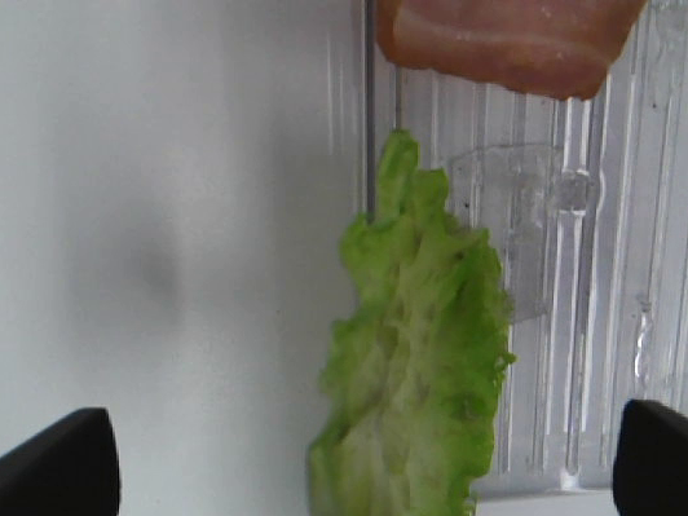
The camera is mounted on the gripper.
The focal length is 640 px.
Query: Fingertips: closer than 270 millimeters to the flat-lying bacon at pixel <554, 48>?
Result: Yes.
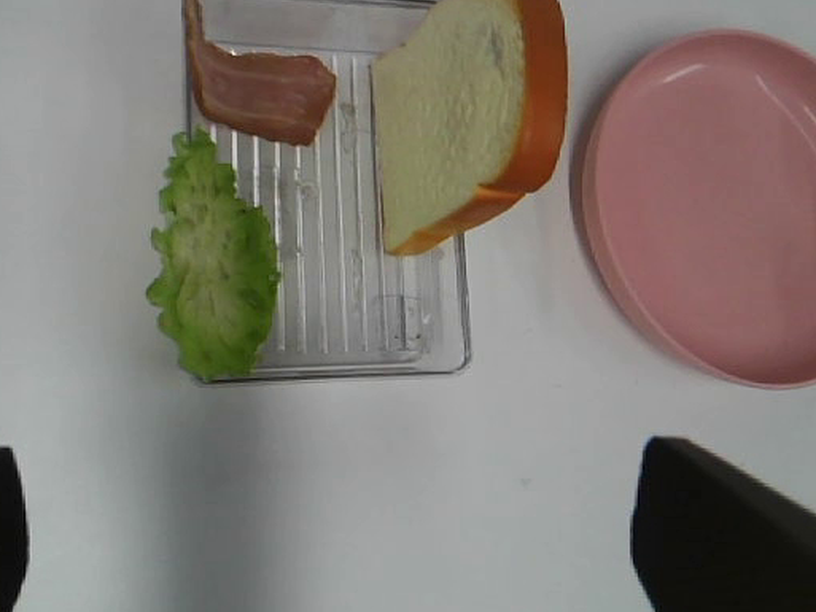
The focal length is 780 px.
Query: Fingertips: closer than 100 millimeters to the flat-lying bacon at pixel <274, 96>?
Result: No.
